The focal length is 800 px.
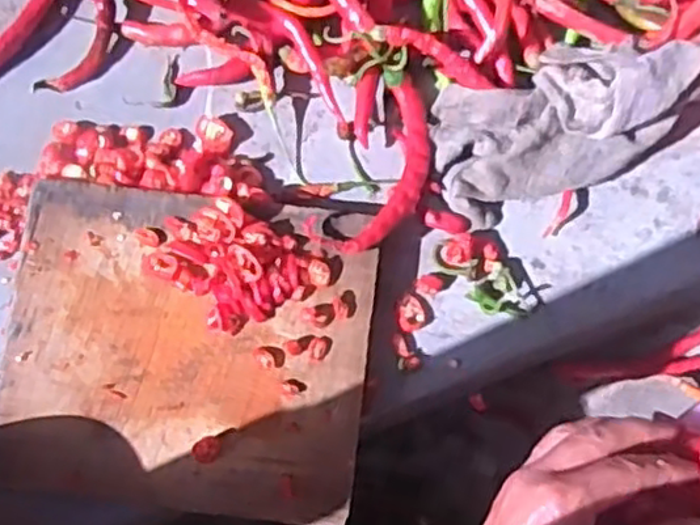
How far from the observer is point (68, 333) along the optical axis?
0.512 meters

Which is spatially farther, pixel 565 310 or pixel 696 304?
pixel 696 304

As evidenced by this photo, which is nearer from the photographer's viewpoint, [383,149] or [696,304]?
[383,149]

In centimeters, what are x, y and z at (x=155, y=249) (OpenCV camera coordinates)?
(-13.2, -0.8, 52.6)

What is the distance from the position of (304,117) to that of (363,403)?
213 millimetres

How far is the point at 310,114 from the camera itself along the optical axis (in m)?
0.592

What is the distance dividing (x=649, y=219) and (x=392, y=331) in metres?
0.200

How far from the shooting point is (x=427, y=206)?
1.863ft

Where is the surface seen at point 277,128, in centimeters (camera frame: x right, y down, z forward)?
(-5.6, -9.5, 58.4)

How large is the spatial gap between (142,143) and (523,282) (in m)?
0.286

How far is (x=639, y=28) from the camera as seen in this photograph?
612mm

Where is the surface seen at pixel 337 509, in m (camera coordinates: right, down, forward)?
(-0.009, 0.156, 0.490)

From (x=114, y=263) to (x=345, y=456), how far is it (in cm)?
19.9

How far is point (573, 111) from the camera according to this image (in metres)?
0.572

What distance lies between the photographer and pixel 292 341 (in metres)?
0.515

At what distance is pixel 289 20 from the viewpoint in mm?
574

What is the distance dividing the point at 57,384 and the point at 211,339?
0.106m

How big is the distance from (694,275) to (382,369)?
23.0 cm

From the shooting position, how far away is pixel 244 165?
0.568m

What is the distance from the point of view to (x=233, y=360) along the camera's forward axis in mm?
513
